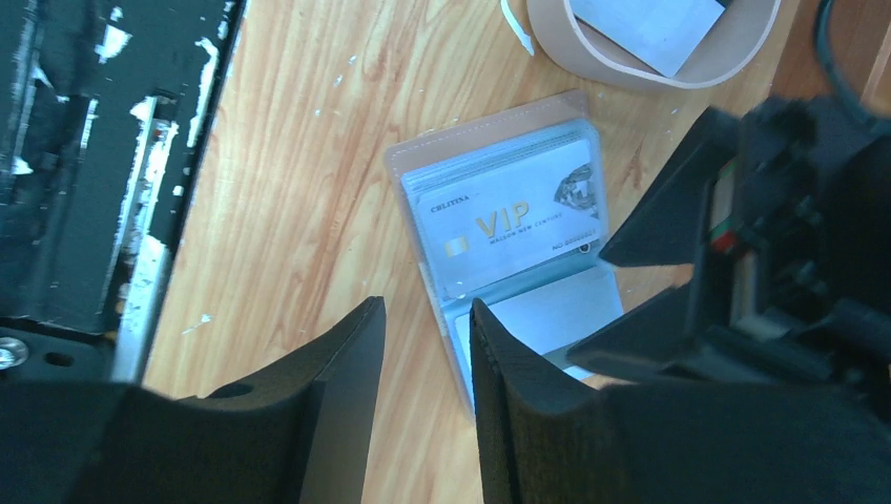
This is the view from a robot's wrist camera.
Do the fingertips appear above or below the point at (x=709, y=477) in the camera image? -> Above.
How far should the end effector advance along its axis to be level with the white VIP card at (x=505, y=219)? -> ~0.07 m.
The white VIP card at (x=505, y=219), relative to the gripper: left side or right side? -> Right.
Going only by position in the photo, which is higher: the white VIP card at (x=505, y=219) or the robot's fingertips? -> The white VIP card at (x=505, y=219).
